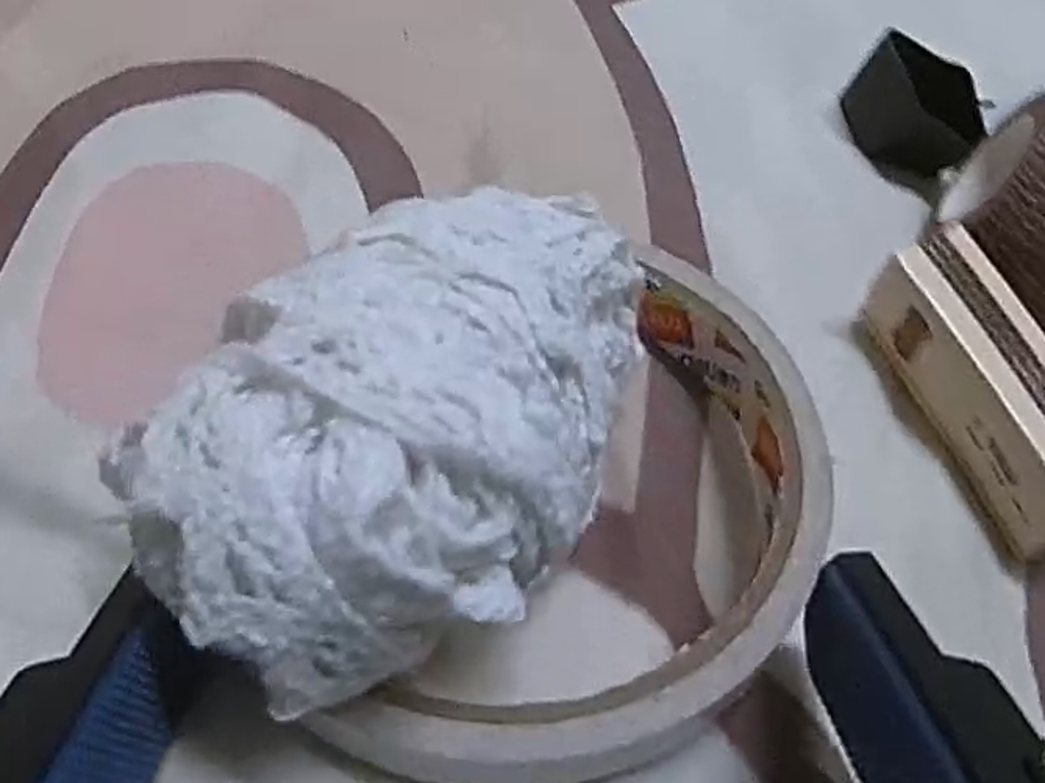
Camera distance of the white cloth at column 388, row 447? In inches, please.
around 3 inches
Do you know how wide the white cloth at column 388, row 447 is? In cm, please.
around 4 centimeters
